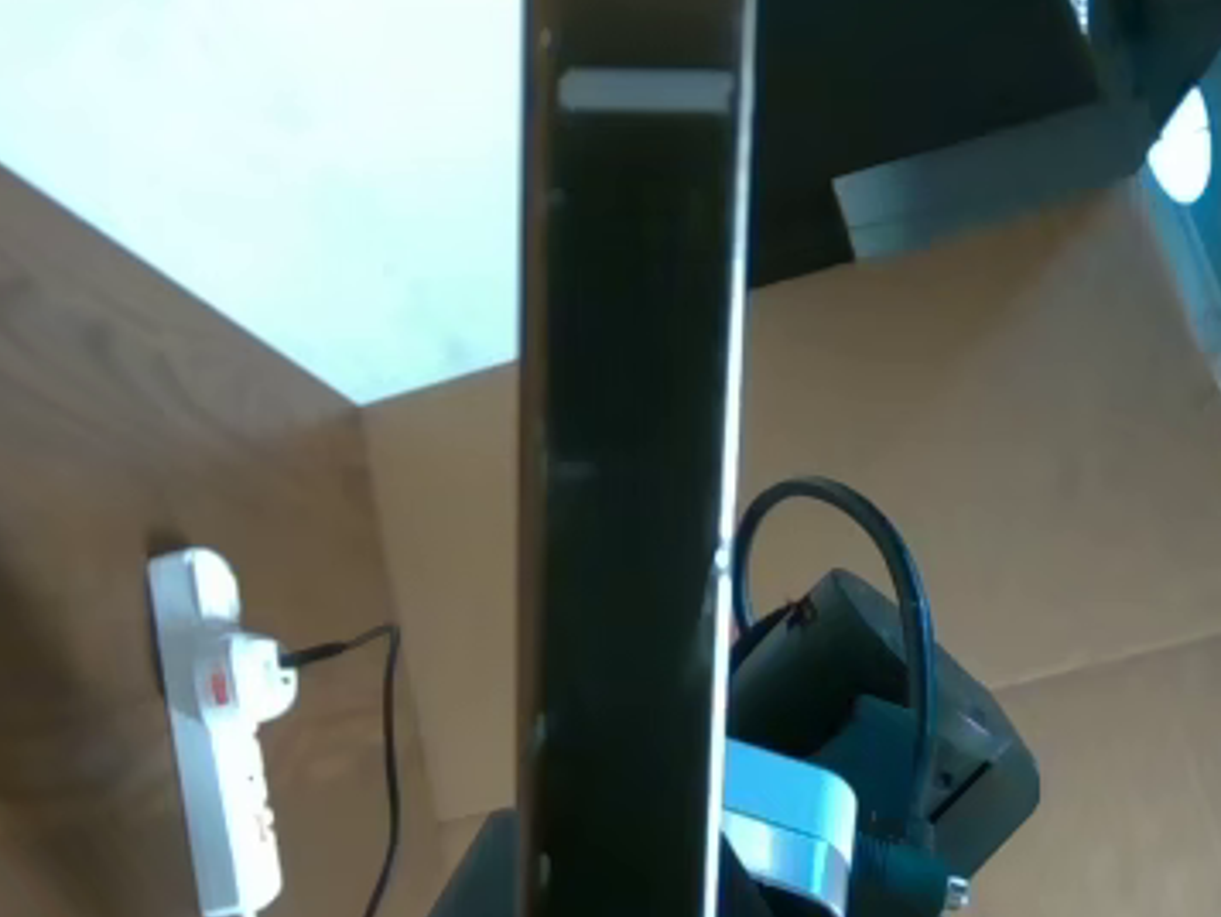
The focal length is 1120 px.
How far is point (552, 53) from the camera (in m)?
0.051
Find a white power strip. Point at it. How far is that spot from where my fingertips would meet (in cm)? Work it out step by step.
Where the fingertips would meet: at (599, 870), depth ≈ 9.5 cm
White power strip: at (227, 679), depth ≈ 61.0 cm
Ahead = object depth - fingertip depth = 61.0 - 9.5 = 51.5 cm
Right of the fingertips ≈ -21.0 cm
Down from the fingertips ≈ 7.7 cm
Total distance = sqrt(ahead^2 + right^2 + down^2) = sqrt(51.5^2 + (-21.0)^2 + 7.7^2) = 56.1 cm
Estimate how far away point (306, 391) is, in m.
0.985
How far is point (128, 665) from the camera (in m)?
0.600
